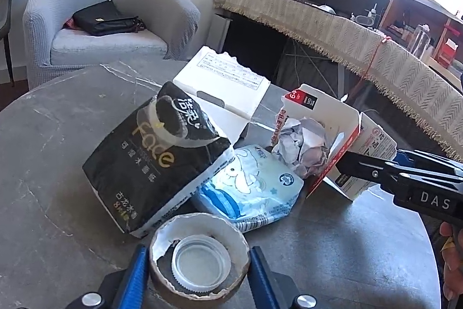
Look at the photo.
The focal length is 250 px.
### Would the claim 'the black tissue pack at pixel (154, 162) sits to the left of the pale blue wipes pack at pixel (253, 191) from the camera's view' be a mistake?
no

### Suppose the planner flips the frame vertically. Which side, left or right, holds the black tissue pack at pixel (154, 162)?
left

